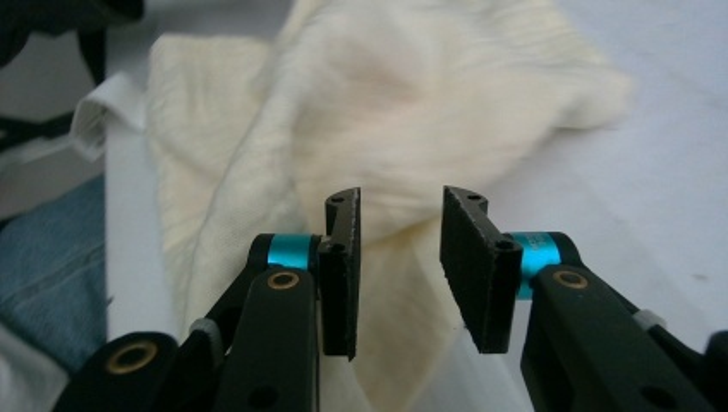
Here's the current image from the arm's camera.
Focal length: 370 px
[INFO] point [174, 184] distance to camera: 17.7 cm
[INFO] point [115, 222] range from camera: 17.4 cm
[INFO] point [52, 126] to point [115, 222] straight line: 136.4 cm
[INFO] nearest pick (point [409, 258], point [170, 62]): Point [409, 258]
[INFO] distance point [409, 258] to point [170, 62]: 17.0 cm
